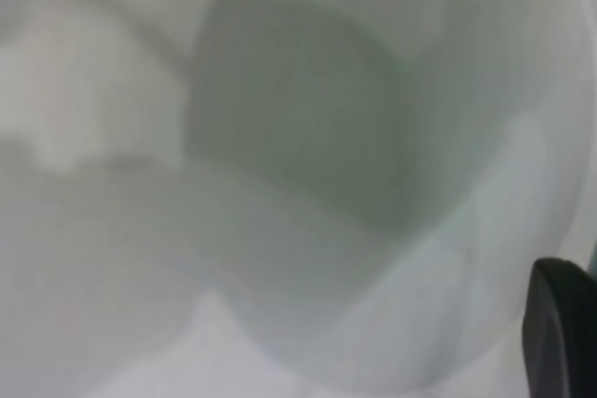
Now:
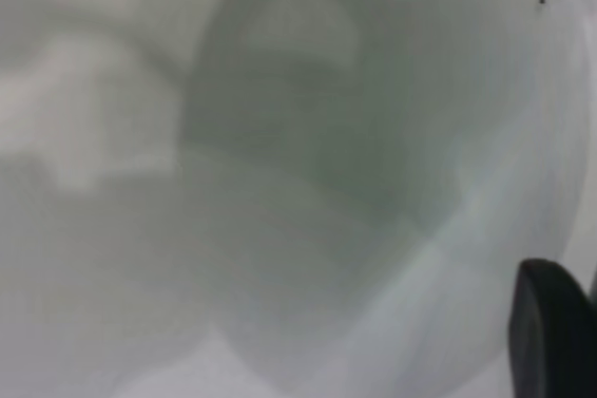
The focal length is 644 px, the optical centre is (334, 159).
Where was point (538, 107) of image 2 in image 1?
[596, 96]
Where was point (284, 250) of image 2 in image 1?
[379, 194]
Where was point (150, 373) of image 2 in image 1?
[262, 287]
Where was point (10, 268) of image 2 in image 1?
[167, 171]
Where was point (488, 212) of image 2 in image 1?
[547, 188]
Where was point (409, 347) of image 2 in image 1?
[470, 304]
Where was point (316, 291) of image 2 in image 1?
[400, 237]
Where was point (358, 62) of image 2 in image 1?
[455, 31]
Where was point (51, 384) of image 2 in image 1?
[185, 283]
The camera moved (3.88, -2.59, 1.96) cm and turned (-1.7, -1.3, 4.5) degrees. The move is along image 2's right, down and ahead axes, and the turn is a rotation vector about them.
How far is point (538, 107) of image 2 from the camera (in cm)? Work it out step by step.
Match in image 1: (596, 96)
Lens distortion: small
Corrected for the turn = (596, 96) rotated by (1.7, 1.3, -4.5) degrees = (608, 55)
Disparity in x = 608 - 538 = 70 px
Pixels from centre = 608 - 334 = 274 px
Depth = (focal length * move right - pixels from centre * move ahead) / disparity = (644 * 3.88 - 274 * 1.96) / 70 = (2498.72 - 537.04) / 70 = 1961.68 / 70 = 28.0 cm
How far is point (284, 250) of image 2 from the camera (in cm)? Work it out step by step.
Match in image 1: (379, 194)
Lens distortion: small
Corrected for the turn = (379, 194) rotated by (1.7, 1.3, -4.5) degrees = (395, 171)
Disparity in x = 395 - 284 = 111 px
Pixels from centre = 395 - 334 = 61 px
Depth = (focal length * move right - pixels from centre * move ahead) / disparity = (644 * 3.88 - 61 * 1.96) / 111 = (2498.72 - 119.56) / 111 = 2379.16 / 111 = 21.4 cm
